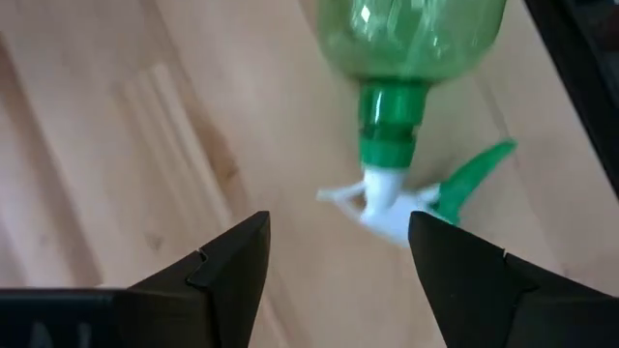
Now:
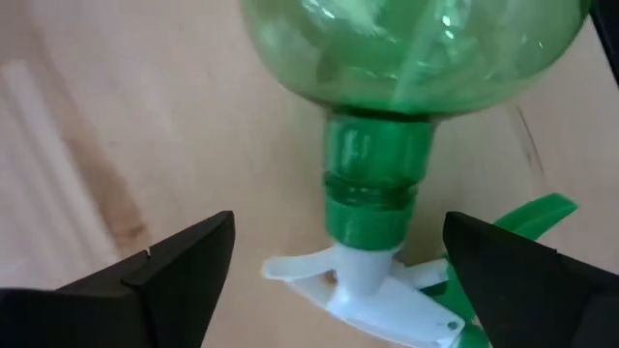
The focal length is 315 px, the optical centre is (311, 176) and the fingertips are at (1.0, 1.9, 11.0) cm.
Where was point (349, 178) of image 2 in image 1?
[374, 123]
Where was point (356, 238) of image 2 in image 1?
[381, 160]
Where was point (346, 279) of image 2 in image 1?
[372, 196]
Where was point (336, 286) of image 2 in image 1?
[366, 206]
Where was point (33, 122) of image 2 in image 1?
[167, 99]
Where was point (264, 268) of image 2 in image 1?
[317, 195]
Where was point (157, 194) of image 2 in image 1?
[246, 146]
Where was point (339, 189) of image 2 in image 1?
[368, 132]
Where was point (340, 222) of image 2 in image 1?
[368, 152]
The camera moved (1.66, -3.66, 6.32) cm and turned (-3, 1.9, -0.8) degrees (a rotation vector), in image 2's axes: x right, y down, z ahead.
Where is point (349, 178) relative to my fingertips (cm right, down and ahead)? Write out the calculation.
Same point in image 1: (374, 123)
Lens distortion: small
Corrected for the turn = (374, 123) rotated by (3, -1.9, 0.8) degrees = (365, 107)
Disparity in y = 107 − 178 = -71 px
Pixels from centre = 107 − 176 = -69 px
Depth = (focal length × move down − pixels from centre × move ahead) ÷ disparity = (315 × (-3.66) − (-69) × 6.32) ÷ (-71) = (-1152.9 − (-436.08)) ÷ (-71) = -716.82 ÷ (-71) = 10.1 cm
Right of the camera = (x − centre x) × depth ÷ focal length = (349 − 311) × 10.1 ÷ 315 = 1.2 cm
Down from the camera = (y − centre y) × depth ÷ focal length = (178 − 176) × 10.1 ÷ 315 = 0.1 cm
From the fingertips = (right, down, depth) − fingertips = (1.2, 0.1, 10.1) − (1.0, 1.9, 11.0) = (0.2, -1.8, -0.9) cm
Would closing now pinch that exact spot? no
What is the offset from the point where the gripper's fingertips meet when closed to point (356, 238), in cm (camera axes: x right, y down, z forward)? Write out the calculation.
Same point in image 1: (381, 160)
Lens distortion: small
Corrected for the turn = (381, 160) rotated by (3, -1.9, 0.8) degrees = (371, 144)
Disparity in y = 144 − 238 = -94 px
Pixels from centre = 144 − 176 = -32 px
Depth = (focal length × move down − pixels from centre × move ahead) ÷ disparity = (315 × (-3.66) − (-32) × 6.32) ÷ (-94) = (-1152.9 − (-202.24)) ÷ (-94) = -950.66 ÷ (-94) = 10.1 cm
Right of the camera = (x − centre x) × depth ÷ focal length = (356 − 311) × 10.1 ÷ 315 = 1.4 cm
Down from the camera = (y − centre y) × depth ÷ focal length = (238 − 176) × 10.1 ÷ 315 = 2.0 cm
From the fingertips = (right, down, depth) − fingertips = (1.4, 2.0, 10.1) − (1.0, 1.9, 11.0) = (0.4, 0.1, -0.9) cm
Would closing now pinch that exact spot? yes
